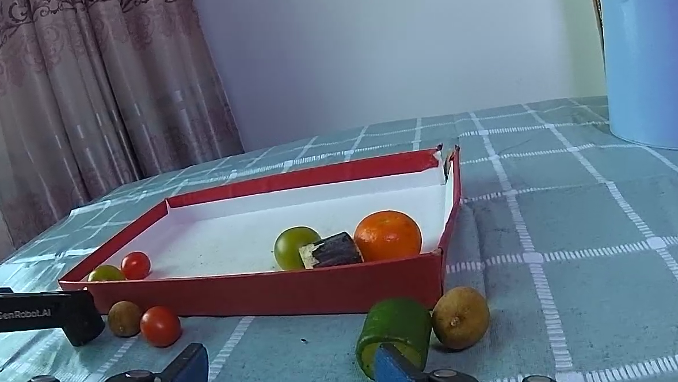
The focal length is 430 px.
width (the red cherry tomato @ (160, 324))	2.7 cm
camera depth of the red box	40.6 cm
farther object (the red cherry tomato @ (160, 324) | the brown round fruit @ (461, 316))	The red cherry tomato
